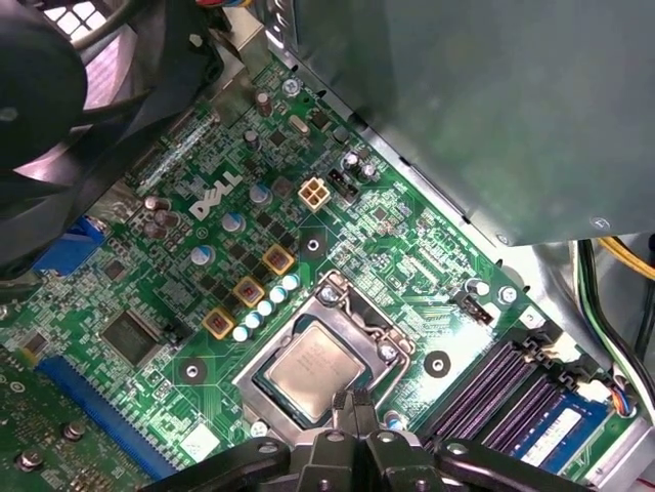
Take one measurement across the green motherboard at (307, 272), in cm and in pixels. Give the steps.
Real size ≈ 16.0 cm
Endpoints: (149, 442), (400, 173)
Size in the image = √((400 − 149)² + (442 − 173)²) = 368 px
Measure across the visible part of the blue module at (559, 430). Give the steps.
Real size ≈ 1.8 cm
Endpoints: (543, 416), (579, 448)
Size in the image = √((579 − 543)² + (448 − 416)²) = 48 px
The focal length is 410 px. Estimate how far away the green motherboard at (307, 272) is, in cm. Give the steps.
Distance = focal length × real size ÷ size in the image = 410 × 16.0 ÷ 368 = 17.8 cm
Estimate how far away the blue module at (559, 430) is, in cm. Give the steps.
Distance = focal length × real size ÷ size in the image = 410 × 1.8 ÷ 48 = 15.4 cm
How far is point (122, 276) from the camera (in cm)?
17.6
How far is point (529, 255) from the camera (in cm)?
18.9
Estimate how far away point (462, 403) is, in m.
0.172
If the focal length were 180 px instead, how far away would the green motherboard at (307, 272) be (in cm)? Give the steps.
Distance = focal length × real size ÷ size in the image = 180 × 16.0 ÷ 368 = 7.8 cm
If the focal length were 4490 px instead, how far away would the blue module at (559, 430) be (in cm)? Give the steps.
Distance = focal length × real size ÷ size in the image = 4490 × 1.8 ÷ 48 = 168.4 cm
